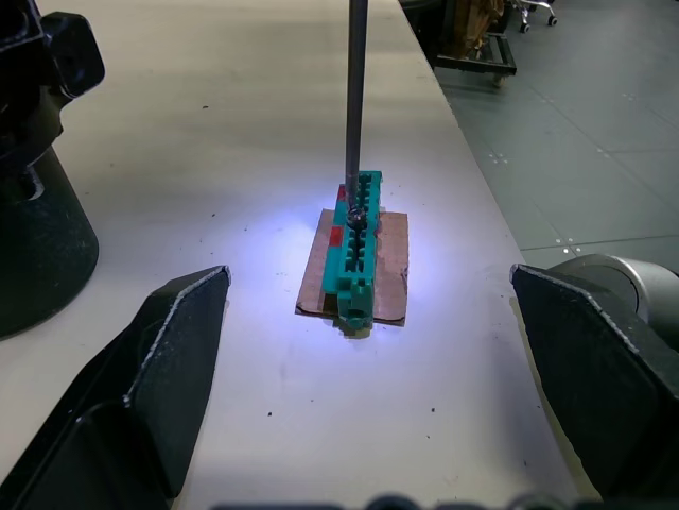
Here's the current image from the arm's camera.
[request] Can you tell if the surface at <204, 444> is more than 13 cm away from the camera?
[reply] No.
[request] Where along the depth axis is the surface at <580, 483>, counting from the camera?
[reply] Maybe 8.2 cm.
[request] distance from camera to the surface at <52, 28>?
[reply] It's 7.3 cm away.
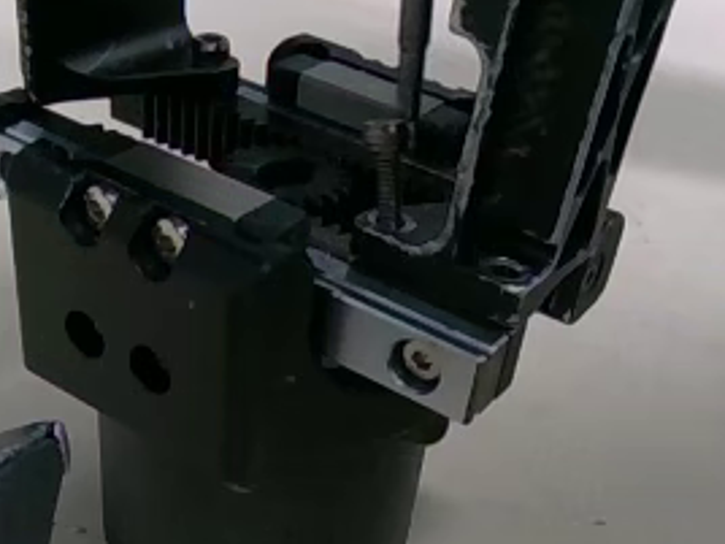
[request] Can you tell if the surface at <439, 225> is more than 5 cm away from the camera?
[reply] Yes.
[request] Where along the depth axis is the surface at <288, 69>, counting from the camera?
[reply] Maybe 14.7 cm.
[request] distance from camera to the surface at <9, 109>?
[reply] It's 13.6 cm away.
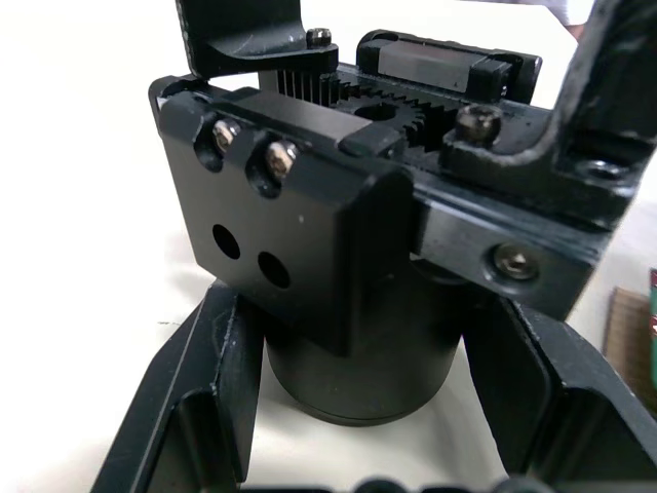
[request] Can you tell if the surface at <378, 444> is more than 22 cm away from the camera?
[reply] No.
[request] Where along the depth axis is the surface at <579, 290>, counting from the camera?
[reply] Maybe 4.8 cm.
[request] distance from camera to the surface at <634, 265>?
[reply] It's 13.2 cm away.
